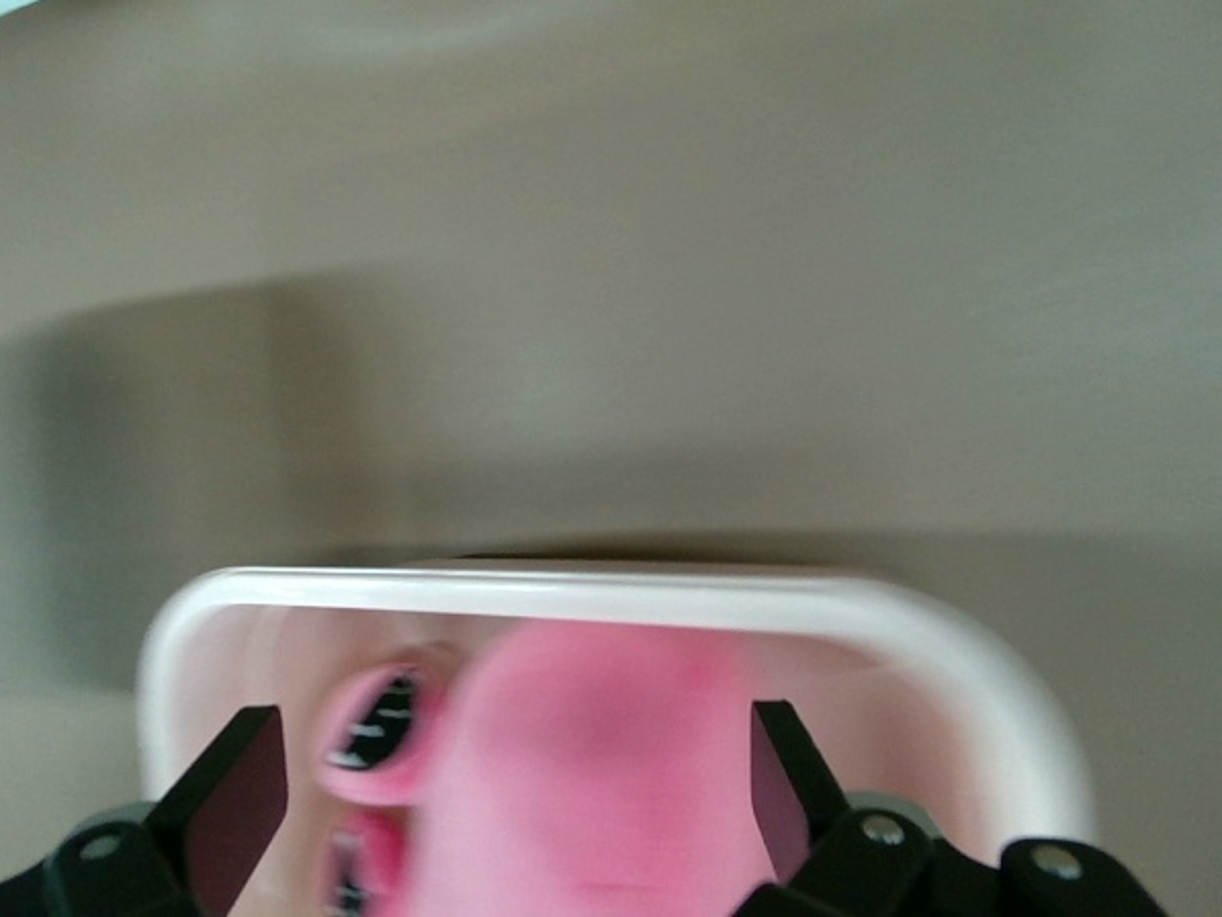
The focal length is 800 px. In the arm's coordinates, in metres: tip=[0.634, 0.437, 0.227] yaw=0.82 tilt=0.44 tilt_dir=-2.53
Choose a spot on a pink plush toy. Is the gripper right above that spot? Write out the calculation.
Pink plush toy: pixel (582, 793)
Going straight down, the gripper lands at: (649, 617)
Offset right in the picture ≈ -0.032 m
Offset up in the picture ≈ -0.070 m
Picture right, in the arm's axes = (cos(yaw), sin(yaw)) = (cos(0.82), sin(0.82)) = (0.682, 0.731)
Picture up, in the arm's axes = (-sin(yaw), cos(yaw)) = (-0.731, 0.682)
Move = offset right × picture right + offset up × picture up = -0.032 × (0.682, 0.731) + (-0.070) × (-0.731, 0.682) = (0.029, -0.071) m
Target = tip + move = (0.634, 0.437) + (0.029, -0.071) = (0.663, 0.366) m
Length of the move = √(0.029² + (-0.071)²) = 0.077 m
Lined up (within 0.02 m)? 0.077 ≥ 0.02, so no
